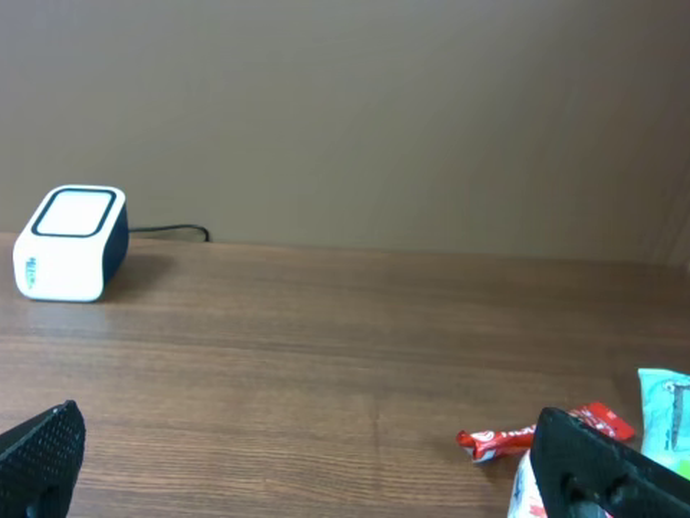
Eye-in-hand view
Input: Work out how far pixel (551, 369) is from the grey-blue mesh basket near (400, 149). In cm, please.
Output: can't see any grey-blue mesh basket
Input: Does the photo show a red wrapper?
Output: yes
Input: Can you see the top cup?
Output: no
